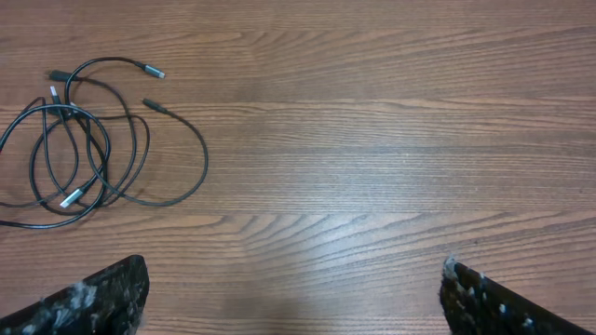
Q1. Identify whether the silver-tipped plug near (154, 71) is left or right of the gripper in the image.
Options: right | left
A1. left

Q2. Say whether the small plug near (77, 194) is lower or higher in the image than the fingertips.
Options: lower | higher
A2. higher

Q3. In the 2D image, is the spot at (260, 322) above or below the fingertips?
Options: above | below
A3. below

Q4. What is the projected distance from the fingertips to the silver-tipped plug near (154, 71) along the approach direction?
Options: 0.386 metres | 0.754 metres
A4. 0.386 metres

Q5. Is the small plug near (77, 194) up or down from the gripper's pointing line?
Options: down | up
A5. down

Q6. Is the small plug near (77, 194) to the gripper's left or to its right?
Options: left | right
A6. left

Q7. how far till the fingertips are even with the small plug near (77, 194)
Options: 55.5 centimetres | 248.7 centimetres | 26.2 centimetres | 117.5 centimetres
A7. 26.2 centimetres

